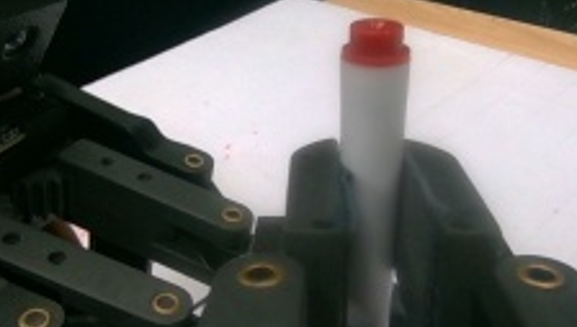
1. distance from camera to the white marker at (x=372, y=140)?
9.1 cm from the camera.
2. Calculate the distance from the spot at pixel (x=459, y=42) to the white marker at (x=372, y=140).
About 42.1 cm.
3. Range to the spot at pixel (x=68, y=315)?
It's about 10.7 cm away.
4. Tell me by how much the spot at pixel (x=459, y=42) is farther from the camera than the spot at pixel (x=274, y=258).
I'd say 40.3 cm.
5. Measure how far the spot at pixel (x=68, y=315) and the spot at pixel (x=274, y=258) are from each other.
Straight line: 5.4 cm.
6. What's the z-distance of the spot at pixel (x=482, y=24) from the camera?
About 53.2 cm.
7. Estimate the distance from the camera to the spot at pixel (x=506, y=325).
Approximately 6.4 cm.
